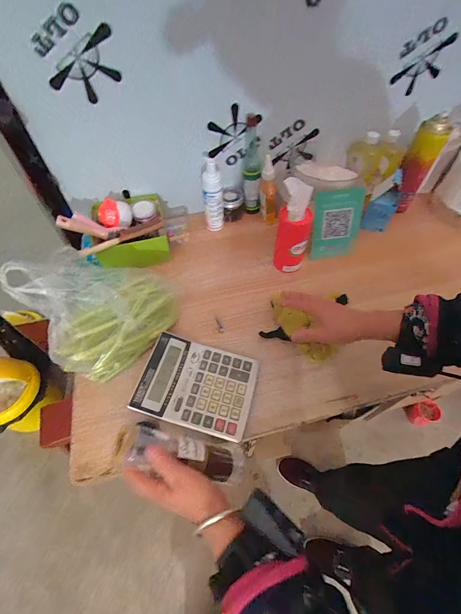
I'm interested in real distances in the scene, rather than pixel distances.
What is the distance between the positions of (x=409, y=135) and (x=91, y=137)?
2.446 feet

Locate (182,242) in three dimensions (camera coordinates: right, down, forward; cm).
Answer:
(-12.1, -16.3, 73.0)

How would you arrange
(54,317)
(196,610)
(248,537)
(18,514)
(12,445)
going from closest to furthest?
(248,537)
(54,317)
(196,610)
(18,514)
(12,445)

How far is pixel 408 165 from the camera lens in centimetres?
74.8

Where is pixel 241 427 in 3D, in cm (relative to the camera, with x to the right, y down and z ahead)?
(1.9, 20.0, 47.7)

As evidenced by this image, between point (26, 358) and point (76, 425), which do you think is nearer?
point (76, 425)

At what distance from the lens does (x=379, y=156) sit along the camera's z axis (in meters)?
0.718

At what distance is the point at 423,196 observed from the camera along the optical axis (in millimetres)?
811

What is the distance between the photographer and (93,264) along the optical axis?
0.556 m

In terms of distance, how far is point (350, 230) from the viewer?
687mm

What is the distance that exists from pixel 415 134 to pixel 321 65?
0.273m

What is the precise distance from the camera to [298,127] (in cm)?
69.4

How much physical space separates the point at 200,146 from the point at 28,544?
1328mm

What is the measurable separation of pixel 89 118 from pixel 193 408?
0.618 metres

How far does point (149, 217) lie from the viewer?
703mm

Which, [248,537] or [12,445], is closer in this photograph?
[248,537]

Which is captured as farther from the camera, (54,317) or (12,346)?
(12,346)

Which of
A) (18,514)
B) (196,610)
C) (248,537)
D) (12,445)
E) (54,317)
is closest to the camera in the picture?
(248,537)

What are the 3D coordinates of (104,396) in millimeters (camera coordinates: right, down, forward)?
(-226, 160, 518)

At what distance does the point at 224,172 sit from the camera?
0.713 m

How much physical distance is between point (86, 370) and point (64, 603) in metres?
0.870

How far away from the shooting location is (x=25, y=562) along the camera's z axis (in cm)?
90.7

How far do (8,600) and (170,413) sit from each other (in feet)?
3.137
